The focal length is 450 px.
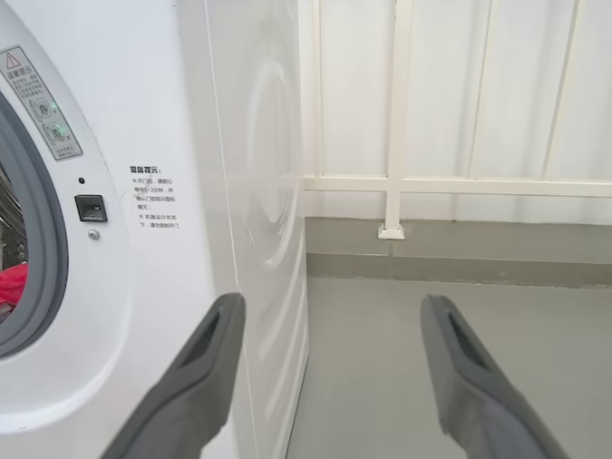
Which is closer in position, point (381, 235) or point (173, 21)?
point (173, 21)

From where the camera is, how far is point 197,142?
12.43 inches

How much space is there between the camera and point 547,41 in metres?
1.170

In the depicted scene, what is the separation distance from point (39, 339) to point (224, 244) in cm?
21.7

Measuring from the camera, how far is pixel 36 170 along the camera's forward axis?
0.353m

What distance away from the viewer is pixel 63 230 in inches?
14.67

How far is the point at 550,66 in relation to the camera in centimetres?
118.7

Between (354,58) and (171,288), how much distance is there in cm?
107.1

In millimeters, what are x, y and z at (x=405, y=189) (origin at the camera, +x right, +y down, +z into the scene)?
(282, -114, 1282)

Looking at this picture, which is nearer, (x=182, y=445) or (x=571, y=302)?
(x=182, y=445)

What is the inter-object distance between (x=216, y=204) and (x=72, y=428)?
28.5cm

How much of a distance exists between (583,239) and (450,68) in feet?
2.033

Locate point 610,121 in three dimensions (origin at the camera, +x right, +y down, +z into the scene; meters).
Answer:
(0.815, -0.291, 1.188)

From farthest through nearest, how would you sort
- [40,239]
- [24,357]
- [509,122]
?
1. [509,122]
2. [24,357]
3. [40,239]

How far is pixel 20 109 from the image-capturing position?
0.336 meters

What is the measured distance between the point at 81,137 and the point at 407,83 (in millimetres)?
998

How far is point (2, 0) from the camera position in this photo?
298 mm

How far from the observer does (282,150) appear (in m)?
0.602

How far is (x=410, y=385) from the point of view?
82.8 cm

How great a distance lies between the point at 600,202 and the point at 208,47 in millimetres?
1394

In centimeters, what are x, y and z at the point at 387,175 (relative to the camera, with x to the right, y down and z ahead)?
(23.0, -15.3, 128.8)

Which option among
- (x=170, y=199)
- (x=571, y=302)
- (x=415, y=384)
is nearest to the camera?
(x=170, y=199)
